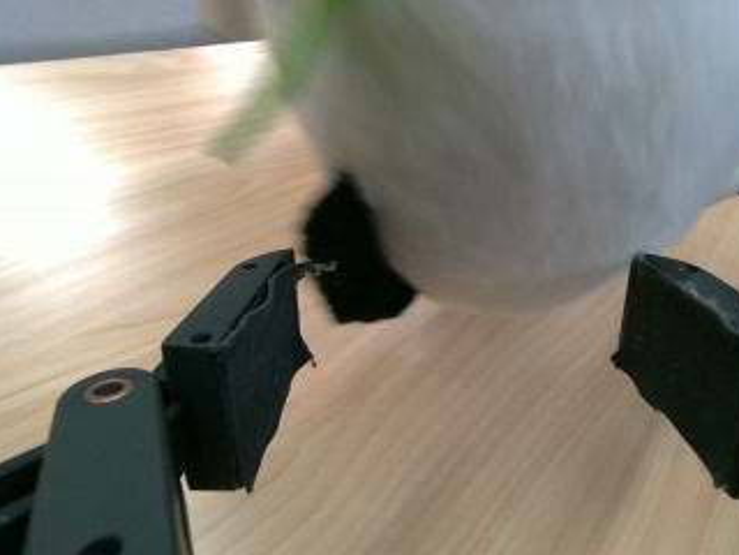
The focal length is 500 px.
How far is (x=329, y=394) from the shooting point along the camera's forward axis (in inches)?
8.49

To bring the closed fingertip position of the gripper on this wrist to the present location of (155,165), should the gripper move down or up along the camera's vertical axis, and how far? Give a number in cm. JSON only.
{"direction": "up", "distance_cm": 7.4}

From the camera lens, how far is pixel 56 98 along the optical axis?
0.341 metres

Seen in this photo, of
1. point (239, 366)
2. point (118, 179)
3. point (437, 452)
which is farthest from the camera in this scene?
point (118, 179)

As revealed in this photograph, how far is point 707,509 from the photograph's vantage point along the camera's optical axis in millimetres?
207

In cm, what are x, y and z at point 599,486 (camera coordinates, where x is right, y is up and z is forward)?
(9.8, -8.9, 20.6)

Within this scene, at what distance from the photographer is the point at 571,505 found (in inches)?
7.79

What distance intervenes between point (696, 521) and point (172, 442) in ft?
0.746

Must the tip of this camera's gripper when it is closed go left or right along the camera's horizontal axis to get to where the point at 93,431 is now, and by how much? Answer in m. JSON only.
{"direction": "left", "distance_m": 0.052}

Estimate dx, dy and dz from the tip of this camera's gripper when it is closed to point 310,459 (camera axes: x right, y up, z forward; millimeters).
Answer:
(-41, -62, 81)

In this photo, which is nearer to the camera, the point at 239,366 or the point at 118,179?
the point at 239,366

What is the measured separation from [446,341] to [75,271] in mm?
176

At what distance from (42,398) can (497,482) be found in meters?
0.176

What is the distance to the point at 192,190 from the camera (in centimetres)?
29.8

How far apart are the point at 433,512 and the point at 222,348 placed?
146 millimetres

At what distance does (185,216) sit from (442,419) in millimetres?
174

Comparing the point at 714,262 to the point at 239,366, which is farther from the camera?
the point at 714,262

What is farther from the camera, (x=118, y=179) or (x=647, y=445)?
(x=118, y=179)

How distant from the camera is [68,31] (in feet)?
5.839

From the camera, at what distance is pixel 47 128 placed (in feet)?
1.028

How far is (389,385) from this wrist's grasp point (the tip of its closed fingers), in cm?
12.0

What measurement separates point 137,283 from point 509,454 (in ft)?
0.604

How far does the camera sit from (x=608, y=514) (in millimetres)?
197

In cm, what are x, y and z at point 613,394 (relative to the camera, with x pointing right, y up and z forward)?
(12.4, -5.9, 24.5)

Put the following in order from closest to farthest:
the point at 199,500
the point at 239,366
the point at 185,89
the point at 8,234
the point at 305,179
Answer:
the point at 239,366 → the point at 199,500 → the point at 8,234 → the point at 305,179 → the point at 185,89

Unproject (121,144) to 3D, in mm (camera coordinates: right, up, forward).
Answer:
(-150, 81, 317)

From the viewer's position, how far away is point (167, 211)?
280 mm
